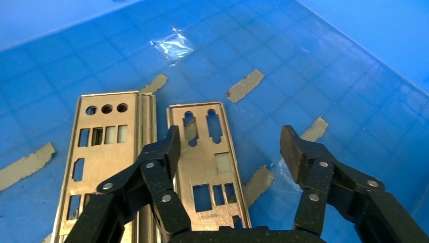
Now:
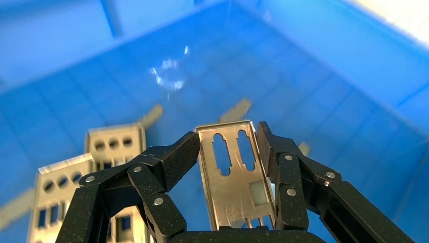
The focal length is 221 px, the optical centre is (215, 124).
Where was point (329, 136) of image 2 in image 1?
[347, 113]
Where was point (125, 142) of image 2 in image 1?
[120, 109]
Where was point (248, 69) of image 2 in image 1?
[259, 40]
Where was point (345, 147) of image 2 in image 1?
[365, 125]
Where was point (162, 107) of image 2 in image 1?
[164, 76]
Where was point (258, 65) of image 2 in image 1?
[270, 36]
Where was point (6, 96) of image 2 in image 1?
out of view
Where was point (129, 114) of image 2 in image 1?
[129, 82]
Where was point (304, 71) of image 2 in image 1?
[320, 44]
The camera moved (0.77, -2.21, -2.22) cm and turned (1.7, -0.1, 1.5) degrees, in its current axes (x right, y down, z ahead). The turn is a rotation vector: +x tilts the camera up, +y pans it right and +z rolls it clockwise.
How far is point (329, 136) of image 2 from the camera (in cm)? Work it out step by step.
Same point in image 1: (347, 113)
Lens distortion: small
Corrected for the turn = (347, 113) rotated by (-1.7, 0.1, -1.5) degrees = (347, 116)
Shift in y = 116 − 136 = -20 px
Pixels from centre = 116 − 124 = -8 px
Depth = (focal length × move down − pixels from centre × move ahead) / shift = (221 × (-2.21) − (-8) × (-2.22)) / (-20) = (-488.41 − 17.76) / (-20) = -506.17 / (-20) = 25.3 cm
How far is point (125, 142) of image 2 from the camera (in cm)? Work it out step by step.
Same point in image 1: (120, 109)
Lens distortion: small
Corrected for the turn = (120, 109) rotated by (-1.7, 0.1, -1.5) degrees = (120, 118)
Shift in y = 118 − 142 = -24 px
Pixels from centre = 118 − 124 = -6 px
Depth = (focal length × move down − pixels from centre × move ahead) / shift = (221 × (-2.21) − (-6) × (-2.22)) / (-24) = (-488.41 − 13.32) / (-24) = -501.73 / (-24) = 20.9 cm
